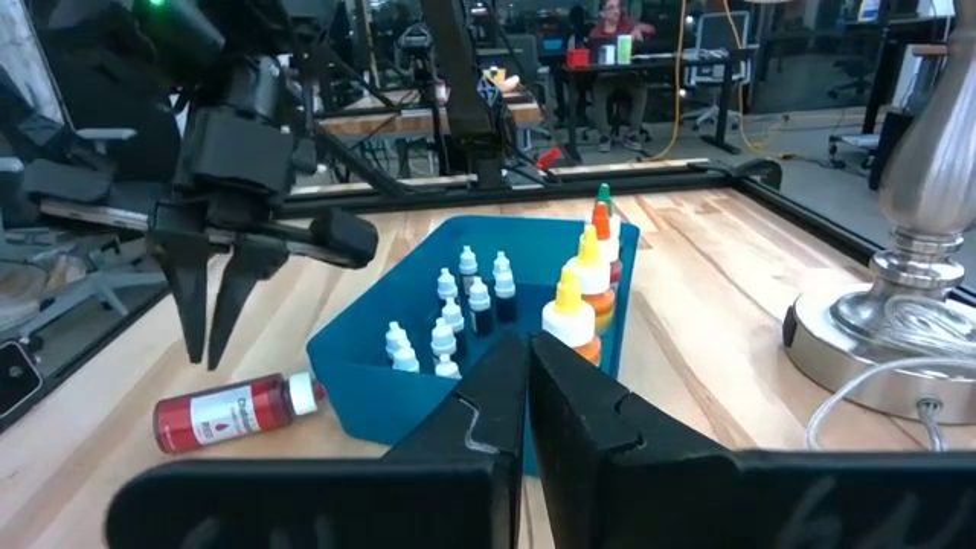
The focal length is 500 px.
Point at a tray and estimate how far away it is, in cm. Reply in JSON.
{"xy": [385, 397], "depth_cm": 29.2}
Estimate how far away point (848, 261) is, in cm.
49.6
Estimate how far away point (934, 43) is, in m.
2.653
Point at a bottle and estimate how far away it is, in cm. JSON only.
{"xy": [202, 418], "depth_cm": 31.4}
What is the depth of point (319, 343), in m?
0.309
